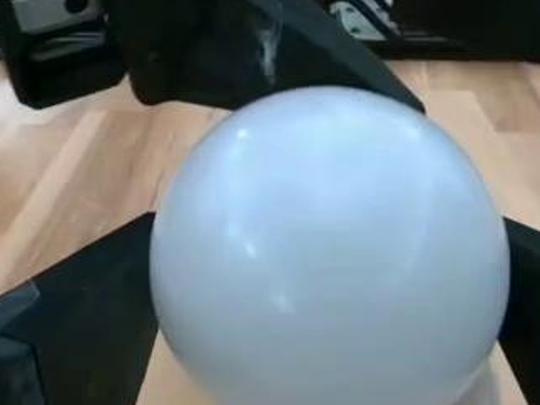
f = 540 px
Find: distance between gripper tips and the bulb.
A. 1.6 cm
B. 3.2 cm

B

